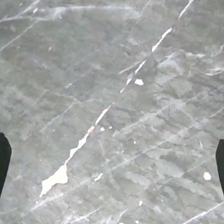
Query: What's the distance to the spot at pixel (0,73) from the camera position?
A) 82.1 centimeters
B) 40.4 centimeters
C) 19.9 centimeters
D) 9.8 centimeters
Result: B
Query: Based on this photo, what's the distance between the spot at pixel (0,73) and the spot at pixel (91,191)?
A) 16.4 centimeters
B) 9.9 centimeters
Result: A
Query: Does the spot at pixel (14,210) sit beyond the 30 centimeters mark from the camera?
A) No
B) Yes
Result: B
Query: How far into the scene is the spot at pixel (191,155), counting from the camera?
A) 22.6 centimeters
B) 52.4 centimeters
C) 34.4 centimeters
D) 14.8 centimeters
Result: C
Query: Work out how far the spot at pixel (91,191) is from the camera's viewpoint.
A) 36.4 centimeters
B) 20.7 centimeters
Result: A
Query: Is the spot at pixel (12,190) less than 20 centimeters from the camera?
A) Yes
B) No
Result: B
